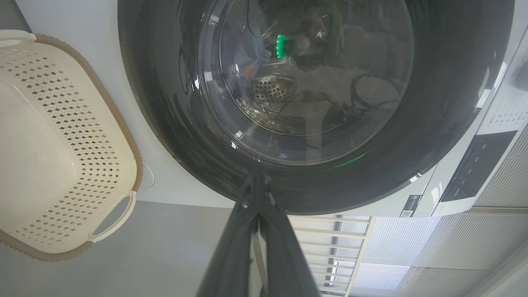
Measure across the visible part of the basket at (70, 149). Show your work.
Real size ≈ 30.7 cm
Endpoints: (70, 47), (70, 257)
Size in pixels = 257 − 47 = 210 px
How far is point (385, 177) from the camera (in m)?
0.295
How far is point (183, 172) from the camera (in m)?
0.428
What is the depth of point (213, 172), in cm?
34.6
